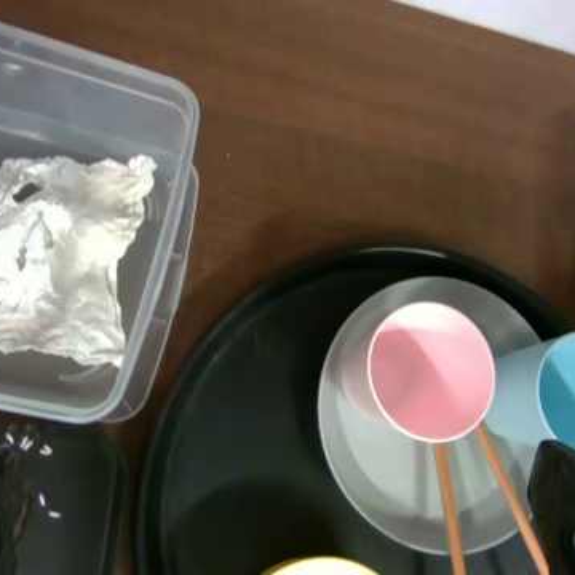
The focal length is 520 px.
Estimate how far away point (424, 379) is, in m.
0.303
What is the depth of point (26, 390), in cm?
31.8
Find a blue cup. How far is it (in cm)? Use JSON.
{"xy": [567, 398], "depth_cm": 33.8}
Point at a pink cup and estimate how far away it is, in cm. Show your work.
Pixel: (419, 368)
Opposite edges: (377, 328), (475, 426)
Apparent span = √((475 − 377)² + (426 − 328)²) = 139 px
Actual span ≈ 7.6 cm
Distance from the camera = focal length × actual span / apparent span = 520 × 7.6 / 139 = 28.4 cm
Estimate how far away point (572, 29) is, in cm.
47.2
